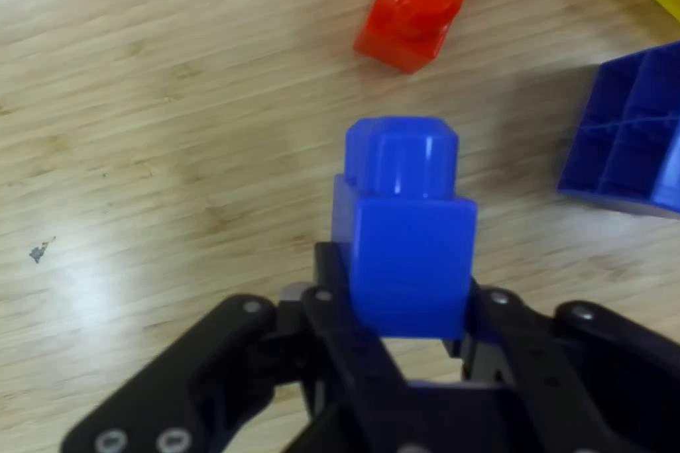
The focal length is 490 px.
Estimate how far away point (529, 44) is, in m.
0.226
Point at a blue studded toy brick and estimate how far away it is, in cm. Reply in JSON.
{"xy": [412, 257], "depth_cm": 13.1}
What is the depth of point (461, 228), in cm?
13.0
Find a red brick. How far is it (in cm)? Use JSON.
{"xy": [412, 18], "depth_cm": 17.6}
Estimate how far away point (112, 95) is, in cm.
22.9
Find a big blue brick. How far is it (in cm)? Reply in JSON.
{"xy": [659, 128], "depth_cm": 18.4}
